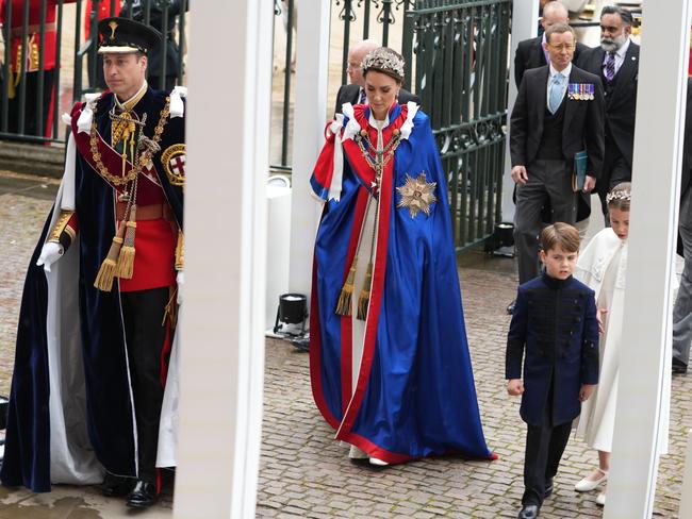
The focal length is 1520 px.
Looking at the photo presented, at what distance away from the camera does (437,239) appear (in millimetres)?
6910

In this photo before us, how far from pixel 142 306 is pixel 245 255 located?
302 centimetres

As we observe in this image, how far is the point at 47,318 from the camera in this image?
6227mm

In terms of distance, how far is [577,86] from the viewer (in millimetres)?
9109

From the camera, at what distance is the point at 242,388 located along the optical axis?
328 cm

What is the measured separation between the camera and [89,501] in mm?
6254

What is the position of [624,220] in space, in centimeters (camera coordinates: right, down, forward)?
(114, -16, 622)

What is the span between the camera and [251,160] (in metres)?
3.19

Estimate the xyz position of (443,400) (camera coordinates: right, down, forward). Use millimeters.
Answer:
(437, 633, 6824)

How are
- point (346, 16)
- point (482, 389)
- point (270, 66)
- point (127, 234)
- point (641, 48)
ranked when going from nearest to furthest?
point (270, 66) < point (641, 48) < point (127, 234) < point (482, 389) < point (346, 16)

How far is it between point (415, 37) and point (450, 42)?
448 mm

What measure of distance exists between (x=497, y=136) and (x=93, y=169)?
5.67m

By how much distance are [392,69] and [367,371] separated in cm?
135

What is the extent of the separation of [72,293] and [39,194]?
5.88m

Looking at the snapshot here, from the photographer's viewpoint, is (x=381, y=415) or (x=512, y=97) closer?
(x=381, y=415)

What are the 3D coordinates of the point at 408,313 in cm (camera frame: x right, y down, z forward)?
(28, 24, 680)

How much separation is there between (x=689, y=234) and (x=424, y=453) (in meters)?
2.36

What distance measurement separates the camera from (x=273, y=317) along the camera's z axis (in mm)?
8891

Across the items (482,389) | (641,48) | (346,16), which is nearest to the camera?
(641,48)

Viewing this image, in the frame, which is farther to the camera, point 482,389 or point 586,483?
point 482,389

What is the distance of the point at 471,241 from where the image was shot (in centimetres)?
1119

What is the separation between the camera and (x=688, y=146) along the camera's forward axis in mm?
8469
